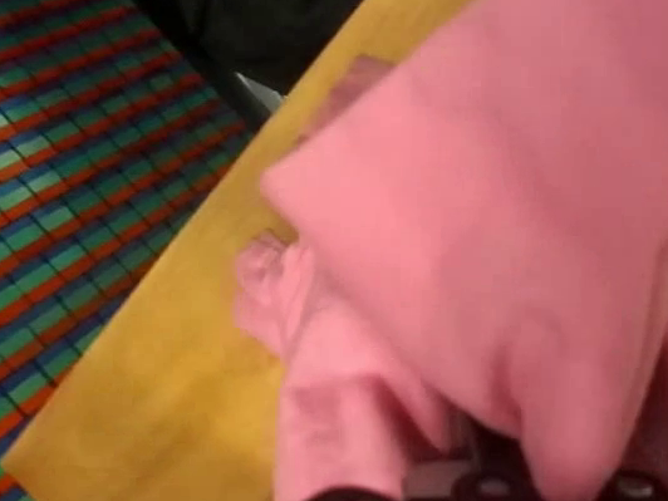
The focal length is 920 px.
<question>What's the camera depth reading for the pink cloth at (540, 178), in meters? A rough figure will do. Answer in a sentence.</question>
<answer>I'd estimate 0.16 m.</answer>
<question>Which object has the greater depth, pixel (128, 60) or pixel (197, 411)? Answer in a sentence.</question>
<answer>I think pixel (128, 60).</answer>
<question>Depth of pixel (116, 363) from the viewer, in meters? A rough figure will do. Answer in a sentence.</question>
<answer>That's 0.46 m.</answer>
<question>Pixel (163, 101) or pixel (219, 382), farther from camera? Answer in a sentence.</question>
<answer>That's pixel (163, 101).</answer>
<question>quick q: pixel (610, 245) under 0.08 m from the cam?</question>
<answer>No.</answer>
